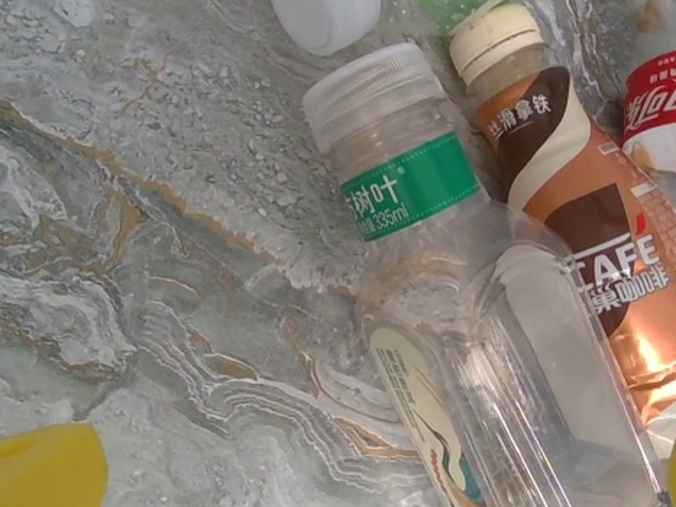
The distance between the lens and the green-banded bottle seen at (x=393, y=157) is 15 cm.
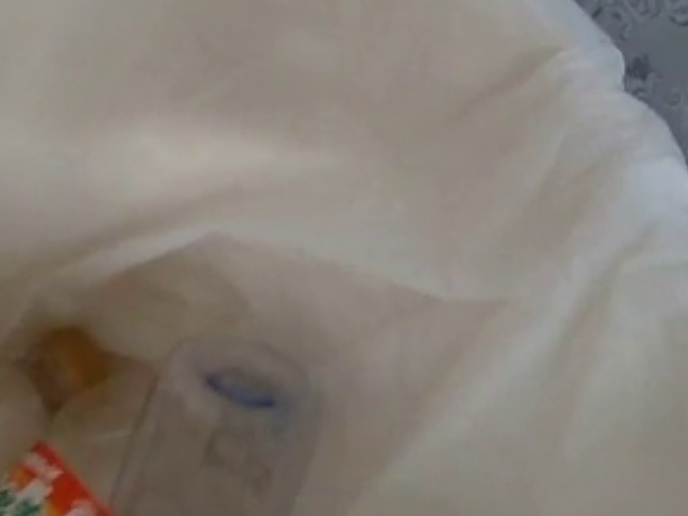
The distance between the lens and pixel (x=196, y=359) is 32 cm.
